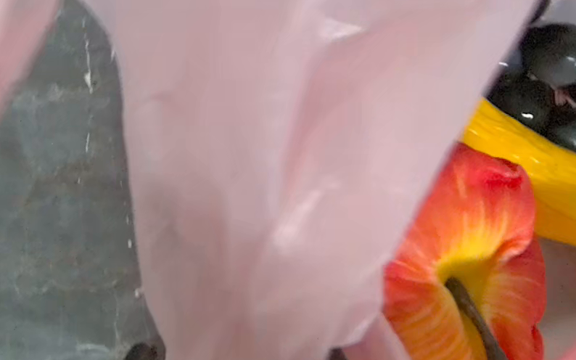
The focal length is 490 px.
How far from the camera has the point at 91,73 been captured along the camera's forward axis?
161mm

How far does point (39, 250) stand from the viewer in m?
0.155

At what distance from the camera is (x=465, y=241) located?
115 millimetres

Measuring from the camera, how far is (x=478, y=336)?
4.52 inches

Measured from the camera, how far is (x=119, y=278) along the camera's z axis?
16.0cm

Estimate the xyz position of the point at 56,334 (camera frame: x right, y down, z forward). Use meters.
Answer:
(-0.074, 0.045, 0.155)

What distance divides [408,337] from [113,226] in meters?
0.098

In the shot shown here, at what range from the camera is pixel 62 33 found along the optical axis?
160 mm

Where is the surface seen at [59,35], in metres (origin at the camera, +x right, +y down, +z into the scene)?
(-0.082, -0.048, 0.159)

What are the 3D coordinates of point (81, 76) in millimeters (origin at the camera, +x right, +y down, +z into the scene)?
(-73, -34, 161)

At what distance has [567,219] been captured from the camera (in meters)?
0.162

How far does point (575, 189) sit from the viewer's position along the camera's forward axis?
0.530ft

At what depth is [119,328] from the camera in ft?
0.522
